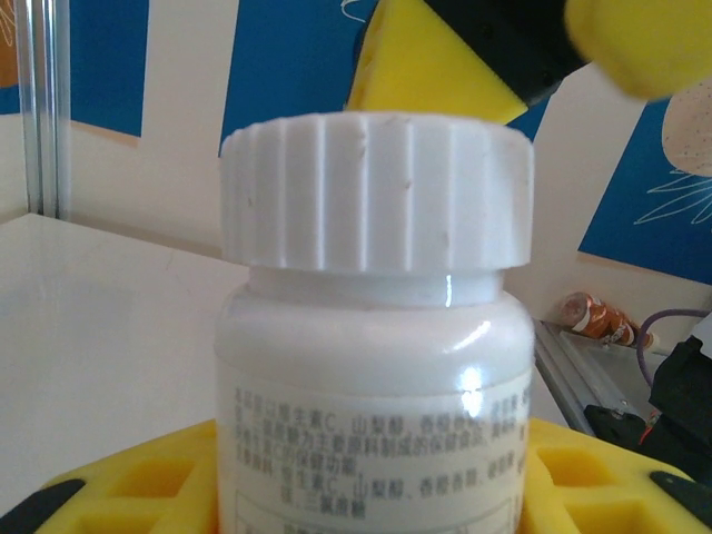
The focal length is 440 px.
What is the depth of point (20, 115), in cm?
56.5
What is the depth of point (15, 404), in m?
0.318
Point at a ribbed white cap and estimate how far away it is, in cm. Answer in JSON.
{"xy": [377, 195], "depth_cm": 4.2}
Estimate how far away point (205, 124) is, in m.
0.598
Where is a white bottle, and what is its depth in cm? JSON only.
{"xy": [373, 379], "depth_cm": 4.4}
